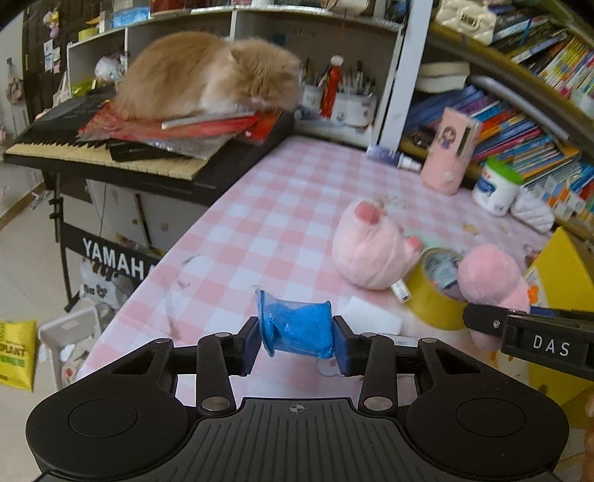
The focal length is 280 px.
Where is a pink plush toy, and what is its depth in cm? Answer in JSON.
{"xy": [372, 253], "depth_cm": 24.1}
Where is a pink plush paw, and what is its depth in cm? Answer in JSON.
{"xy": [366, 211], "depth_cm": 23.9}
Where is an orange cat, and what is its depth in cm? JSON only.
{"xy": [184, 74], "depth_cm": 41.9}
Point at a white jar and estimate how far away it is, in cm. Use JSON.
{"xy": [498, 186], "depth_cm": 44.3}
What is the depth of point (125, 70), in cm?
63.2
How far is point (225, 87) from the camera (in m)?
0.421
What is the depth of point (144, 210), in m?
1.016
